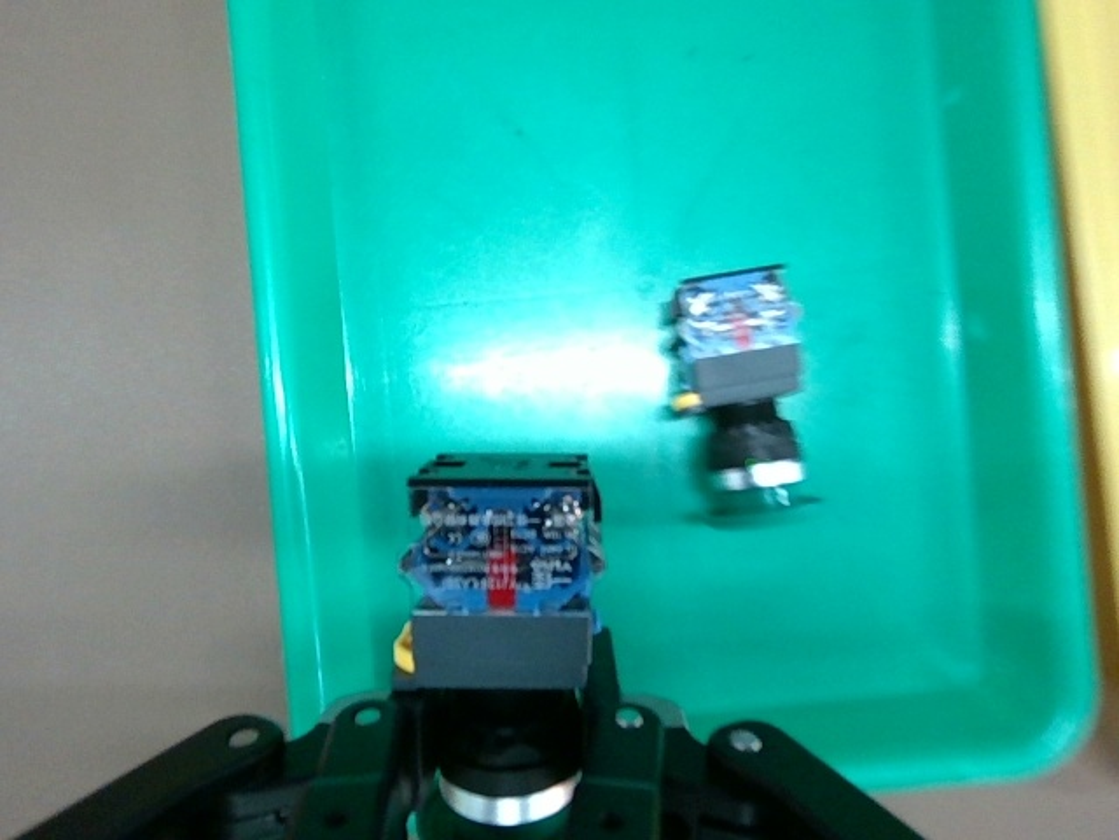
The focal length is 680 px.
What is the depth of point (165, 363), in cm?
23.5
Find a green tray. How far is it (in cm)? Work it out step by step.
Position in the image: (486, 182)
Opposite edges: (266, 417), (1068, 353)
Apparent size = √((1068 − 266)² + (417 − 353)²) = 805 px
True size ≈ 25.1 cm
Distance from the camera = focal length × true size ÷ apparent size = 680 × 25.1 ÷ 805 = 21.2 cm
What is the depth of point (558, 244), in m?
0.235
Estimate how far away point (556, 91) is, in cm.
23.5
